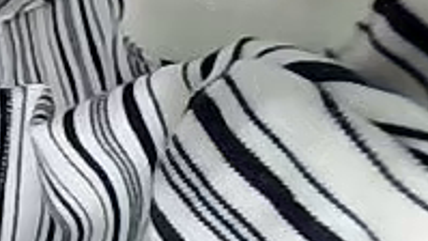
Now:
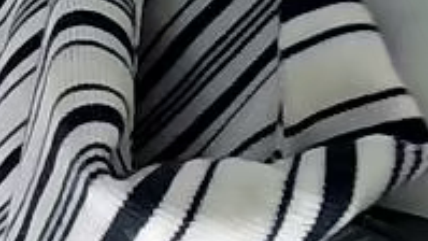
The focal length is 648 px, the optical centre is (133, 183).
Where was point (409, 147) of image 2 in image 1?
moved
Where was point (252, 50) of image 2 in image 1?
moved
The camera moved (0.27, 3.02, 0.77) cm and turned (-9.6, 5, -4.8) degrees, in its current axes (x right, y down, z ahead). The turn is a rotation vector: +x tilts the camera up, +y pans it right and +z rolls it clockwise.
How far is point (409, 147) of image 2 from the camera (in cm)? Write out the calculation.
Match in image 1: it moved, so can't triangulate
Depth ≈ 8.8 cm
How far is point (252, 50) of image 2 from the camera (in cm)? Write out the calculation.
Match in image 1: it moved, so can't triangulate
Depth ≈ 11.6 cm
